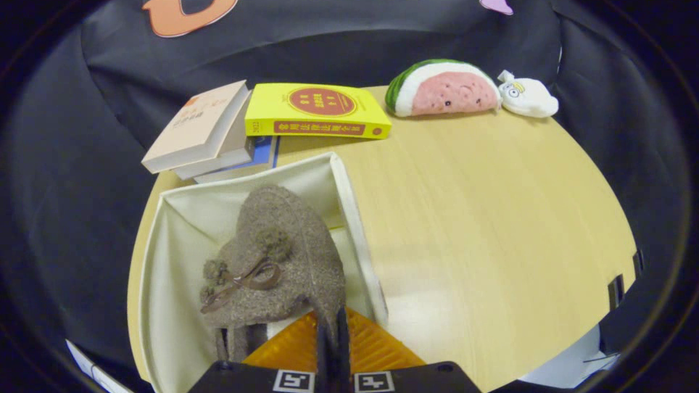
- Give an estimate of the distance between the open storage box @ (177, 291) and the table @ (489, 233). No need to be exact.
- Roughly 0.41 metres.
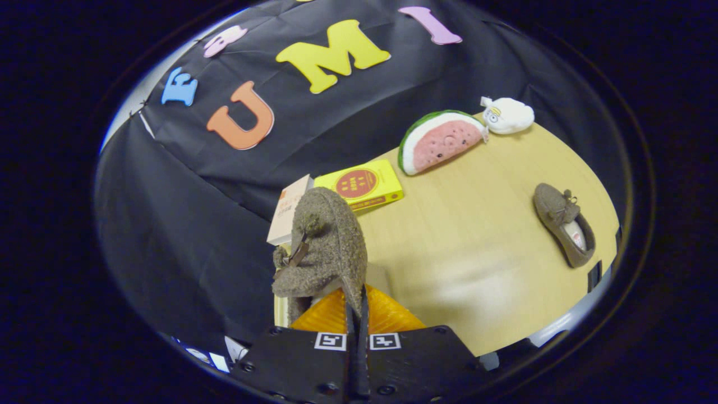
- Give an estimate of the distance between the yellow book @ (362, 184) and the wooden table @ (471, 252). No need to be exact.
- Roughly 0.37 metres.
